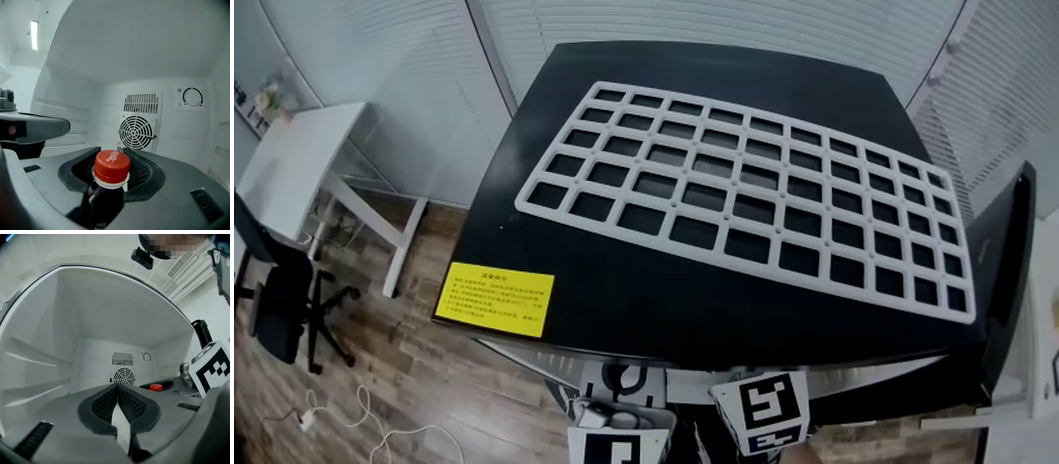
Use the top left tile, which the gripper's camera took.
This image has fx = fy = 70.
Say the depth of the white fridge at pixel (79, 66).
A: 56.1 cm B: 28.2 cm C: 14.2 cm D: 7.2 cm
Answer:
C
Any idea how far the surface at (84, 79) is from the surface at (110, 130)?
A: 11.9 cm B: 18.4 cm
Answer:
B
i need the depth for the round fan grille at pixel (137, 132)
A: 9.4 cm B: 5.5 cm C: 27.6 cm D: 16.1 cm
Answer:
D
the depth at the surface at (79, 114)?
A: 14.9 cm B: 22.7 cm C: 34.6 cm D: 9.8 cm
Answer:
B
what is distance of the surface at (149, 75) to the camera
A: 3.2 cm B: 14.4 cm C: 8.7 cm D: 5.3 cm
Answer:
B
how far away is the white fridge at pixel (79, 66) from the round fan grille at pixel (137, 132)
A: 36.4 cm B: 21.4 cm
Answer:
B
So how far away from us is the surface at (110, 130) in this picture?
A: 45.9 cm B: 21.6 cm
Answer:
B
